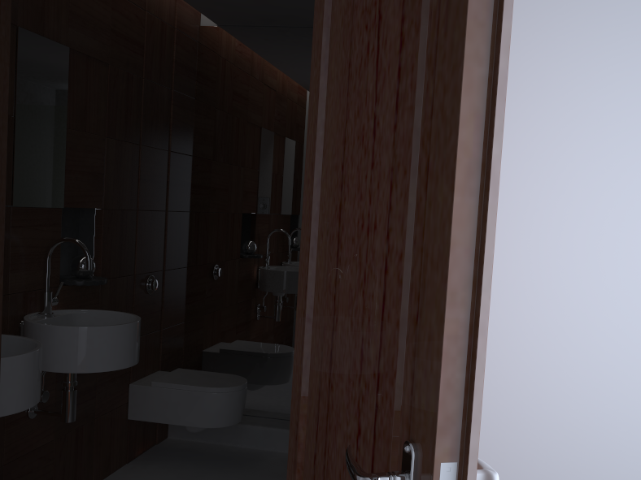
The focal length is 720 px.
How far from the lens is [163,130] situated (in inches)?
149

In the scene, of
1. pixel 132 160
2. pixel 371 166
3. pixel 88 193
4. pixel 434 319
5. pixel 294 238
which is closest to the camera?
pixel 434 319

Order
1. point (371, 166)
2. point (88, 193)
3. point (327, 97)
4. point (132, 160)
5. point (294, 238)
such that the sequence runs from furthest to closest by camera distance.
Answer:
point (294, 238), point (132, 160), point (88, 193), point (327, 97), point (371, 166)

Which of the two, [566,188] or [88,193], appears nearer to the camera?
[566,188]

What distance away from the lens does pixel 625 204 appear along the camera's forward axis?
118cm

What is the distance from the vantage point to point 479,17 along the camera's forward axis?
59 cm

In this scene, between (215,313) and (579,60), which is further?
(215,313)

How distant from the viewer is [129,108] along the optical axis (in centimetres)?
344

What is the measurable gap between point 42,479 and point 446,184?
2816 millimetres

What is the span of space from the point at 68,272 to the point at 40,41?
1.01 metres

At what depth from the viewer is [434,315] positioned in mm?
616

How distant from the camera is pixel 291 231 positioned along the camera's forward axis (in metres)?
4.03

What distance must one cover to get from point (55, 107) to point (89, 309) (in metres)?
0.81

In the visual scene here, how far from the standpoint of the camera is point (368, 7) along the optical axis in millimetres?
906

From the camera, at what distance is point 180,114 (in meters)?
3.96

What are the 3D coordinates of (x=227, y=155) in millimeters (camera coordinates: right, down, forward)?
(-521, -474, 4104)

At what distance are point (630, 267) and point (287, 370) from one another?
120 inches

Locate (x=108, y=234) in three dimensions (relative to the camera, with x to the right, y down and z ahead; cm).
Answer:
(-96, -2, 332)

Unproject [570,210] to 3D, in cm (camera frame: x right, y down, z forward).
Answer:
(42, -5, 120)

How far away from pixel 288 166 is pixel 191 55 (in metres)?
0.81

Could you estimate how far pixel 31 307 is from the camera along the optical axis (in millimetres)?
2793

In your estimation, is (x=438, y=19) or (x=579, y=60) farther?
(x=579, y=60)

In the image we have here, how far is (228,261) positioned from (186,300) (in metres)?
0.34
